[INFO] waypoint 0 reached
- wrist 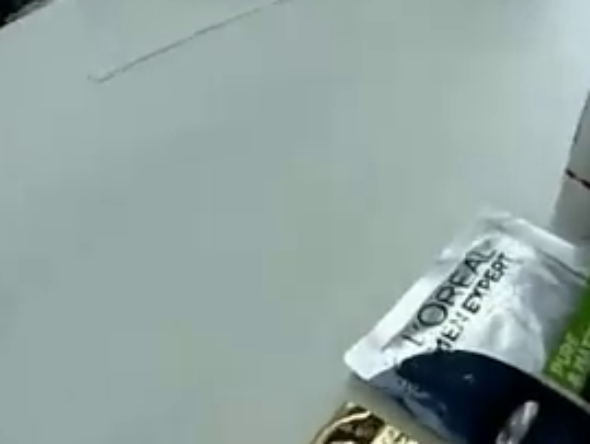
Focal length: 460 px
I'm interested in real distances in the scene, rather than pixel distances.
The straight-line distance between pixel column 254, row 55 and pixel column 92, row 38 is 0.267 m.
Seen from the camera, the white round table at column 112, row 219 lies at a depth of 0.248 m.
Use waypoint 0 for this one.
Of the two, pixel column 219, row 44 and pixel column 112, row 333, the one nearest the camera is pixel column 112, row 333.
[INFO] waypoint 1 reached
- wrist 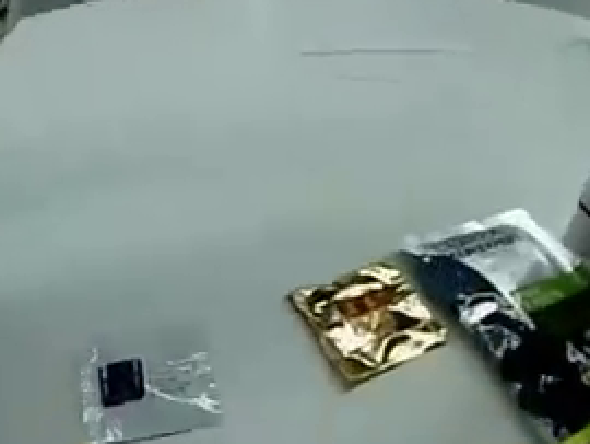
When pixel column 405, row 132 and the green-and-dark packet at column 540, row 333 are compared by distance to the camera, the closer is the green-and-dark packet at column 540, row 333.
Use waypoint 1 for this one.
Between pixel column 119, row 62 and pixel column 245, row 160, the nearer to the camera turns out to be pixel column 245, row 160.
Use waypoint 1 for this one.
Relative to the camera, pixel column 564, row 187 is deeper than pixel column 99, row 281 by 0.101 m.
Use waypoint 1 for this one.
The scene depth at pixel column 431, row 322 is 0.235 m.
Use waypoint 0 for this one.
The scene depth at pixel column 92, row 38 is 0.514 m.
